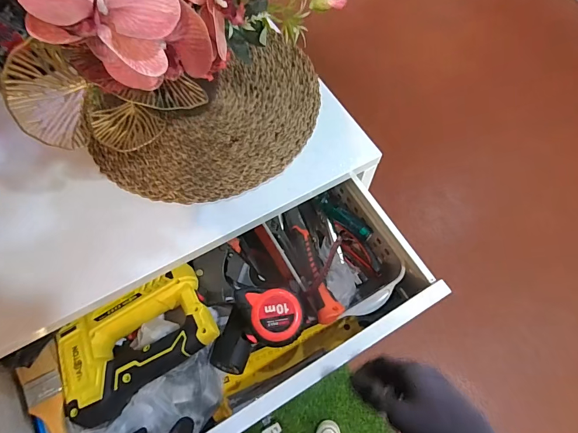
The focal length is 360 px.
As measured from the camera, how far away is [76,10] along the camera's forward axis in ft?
0.833

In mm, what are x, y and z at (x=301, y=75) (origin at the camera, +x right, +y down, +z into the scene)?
(20, -222, 566)

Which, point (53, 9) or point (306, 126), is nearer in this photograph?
point (53, 9)

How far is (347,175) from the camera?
52.7 cm

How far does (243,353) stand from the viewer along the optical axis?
47.8 centimetres

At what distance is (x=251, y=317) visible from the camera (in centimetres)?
47.4

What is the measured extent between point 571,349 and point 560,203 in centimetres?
71.6

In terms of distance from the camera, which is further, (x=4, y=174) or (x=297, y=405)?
(x=297, y=405)

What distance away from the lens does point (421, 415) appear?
329mm

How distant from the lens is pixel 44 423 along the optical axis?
0.450 m

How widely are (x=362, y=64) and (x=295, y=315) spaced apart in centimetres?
202.3

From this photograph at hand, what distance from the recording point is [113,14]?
26.5cm

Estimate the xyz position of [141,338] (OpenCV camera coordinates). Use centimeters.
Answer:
(-19.8, 16.4, 48.3)

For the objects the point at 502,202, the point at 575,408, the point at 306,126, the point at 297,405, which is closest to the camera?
the point at 306,126

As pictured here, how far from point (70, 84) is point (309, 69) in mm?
361

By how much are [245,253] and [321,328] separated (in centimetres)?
17.0

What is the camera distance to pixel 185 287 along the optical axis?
0.488 m

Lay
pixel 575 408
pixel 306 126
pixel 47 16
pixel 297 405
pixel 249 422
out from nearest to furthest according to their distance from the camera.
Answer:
1. pixel 47 16
2. pixel 249 422
3. pixel 306 126
4. pixel 297 405
5. pixel 575 408

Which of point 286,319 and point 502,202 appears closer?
point 286,319

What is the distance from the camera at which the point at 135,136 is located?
0.394m

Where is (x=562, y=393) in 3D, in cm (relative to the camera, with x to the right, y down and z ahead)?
(114.0, 73.6, 149.9)

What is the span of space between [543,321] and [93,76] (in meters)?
1.867

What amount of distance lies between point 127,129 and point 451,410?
419 mm
